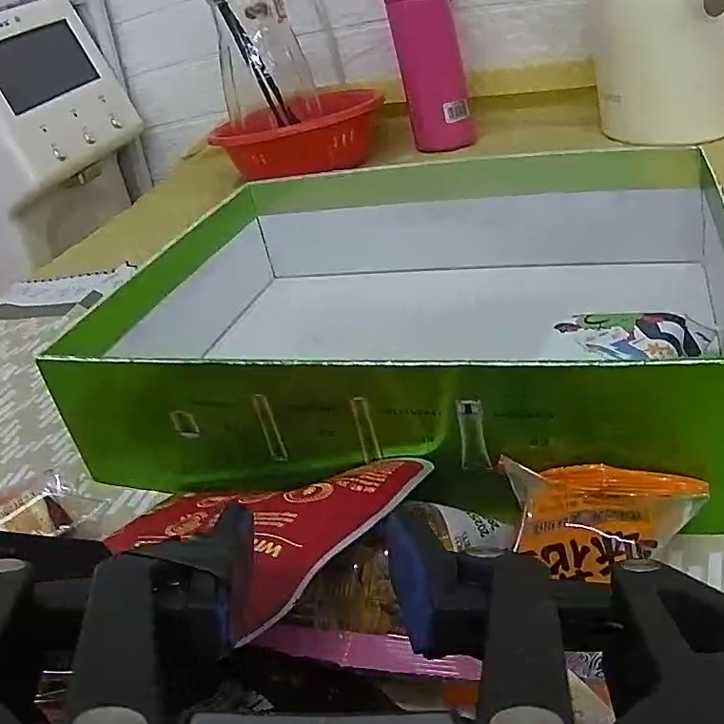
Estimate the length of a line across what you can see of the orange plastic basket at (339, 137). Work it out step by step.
Physical span ≈ 15.7 cm
Edges: (217, 147), (374, 123)
Apparent span = √((374 - 217)² + (147 - 123)²) = 159 px
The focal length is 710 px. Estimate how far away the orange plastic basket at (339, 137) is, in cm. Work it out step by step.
Distance from the camera = focal length · physical span / apparent span = 710 · 15.7 / 159 = 70.1 cm
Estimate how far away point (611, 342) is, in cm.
26.8
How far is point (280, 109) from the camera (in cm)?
68.0
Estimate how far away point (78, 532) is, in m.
0.286
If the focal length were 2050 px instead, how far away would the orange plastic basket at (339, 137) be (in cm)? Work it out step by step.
Distance from the camera = focal length · physical span / apparent span = 2050 · 15.7 / 159 = 202.4 cm
